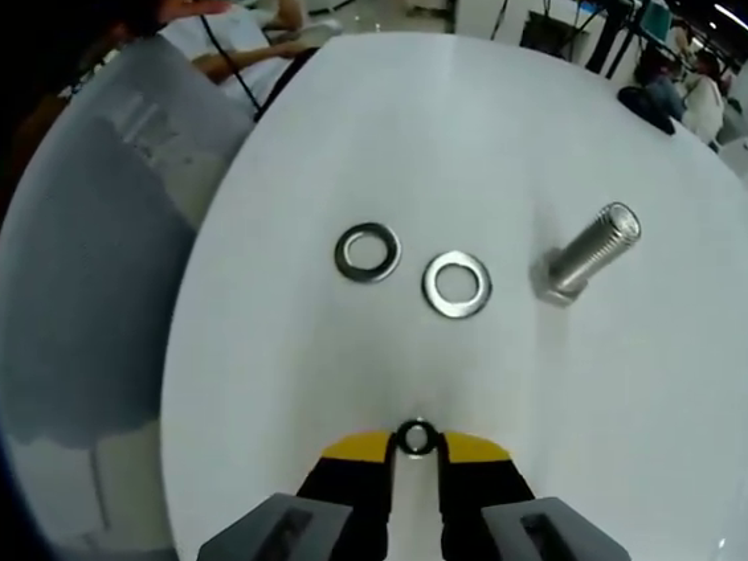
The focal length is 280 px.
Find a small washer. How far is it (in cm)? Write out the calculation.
Pixel: (450, 308)
Edges: (441, 254), (471, 315)
Apparent size = √((471 − 441)² + (315 − 254)²) = 68 px
Real size ≈ 3.5 cm
Distance from the camera = focal length × real size ÷ apparent size = 280 × 3.5 ÷ 68 = 14.4 cm
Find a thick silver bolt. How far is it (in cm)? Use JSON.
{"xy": [612, 233], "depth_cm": 8.1}
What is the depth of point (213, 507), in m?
0.106
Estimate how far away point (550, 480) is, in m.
0.112
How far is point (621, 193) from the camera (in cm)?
16.1
